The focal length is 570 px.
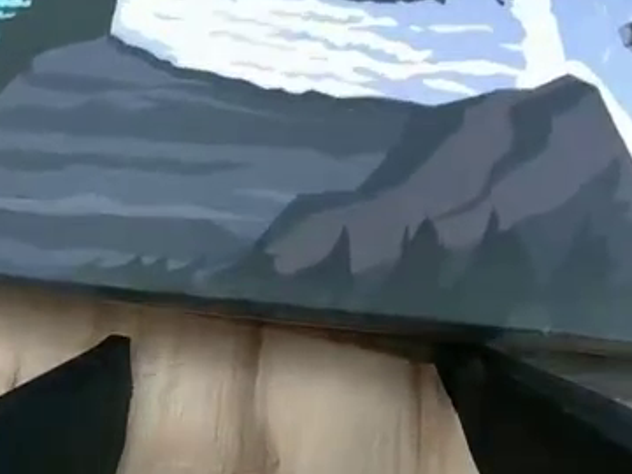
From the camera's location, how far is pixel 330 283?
0.294 feet

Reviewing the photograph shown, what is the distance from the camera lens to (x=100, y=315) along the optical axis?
0.102 metres

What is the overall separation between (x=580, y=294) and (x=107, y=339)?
80mm

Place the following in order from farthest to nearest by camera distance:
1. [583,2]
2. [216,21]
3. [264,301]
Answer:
1. [583,2]
2. [216,21]
3. [264,301]

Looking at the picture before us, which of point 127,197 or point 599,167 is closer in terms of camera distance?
point 127,197

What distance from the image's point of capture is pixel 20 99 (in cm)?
9.5

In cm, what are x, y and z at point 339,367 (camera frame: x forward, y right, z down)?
(10.6, 0.4, 2.4)

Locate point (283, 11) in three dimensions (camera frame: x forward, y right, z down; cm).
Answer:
(11.6, -0.7, -4.5)

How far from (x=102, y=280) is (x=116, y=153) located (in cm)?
2.3

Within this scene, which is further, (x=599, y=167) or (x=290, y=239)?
(x=599, y=167)

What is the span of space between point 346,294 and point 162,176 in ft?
0.117

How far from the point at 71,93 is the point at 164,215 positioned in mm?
30

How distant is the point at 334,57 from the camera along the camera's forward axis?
11.3 centimetres

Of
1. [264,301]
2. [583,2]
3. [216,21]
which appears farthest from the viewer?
[583,2]

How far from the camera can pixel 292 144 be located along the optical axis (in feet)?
0.331

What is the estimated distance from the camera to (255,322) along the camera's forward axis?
0.107 meters

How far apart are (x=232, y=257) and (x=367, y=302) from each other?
0.022 metres

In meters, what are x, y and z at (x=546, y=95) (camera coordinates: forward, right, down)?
(0.119, 0.044, -0.027)

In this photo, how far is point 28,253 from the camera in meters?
0.082

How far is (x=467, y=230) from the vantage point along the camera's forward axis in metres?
0.100

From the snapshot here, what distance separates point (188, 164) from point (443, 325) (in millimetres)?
49

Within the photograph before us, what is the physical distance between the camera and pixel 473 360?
9.9cm

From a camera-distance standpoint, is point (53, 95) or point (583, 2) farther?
point (583, 2)
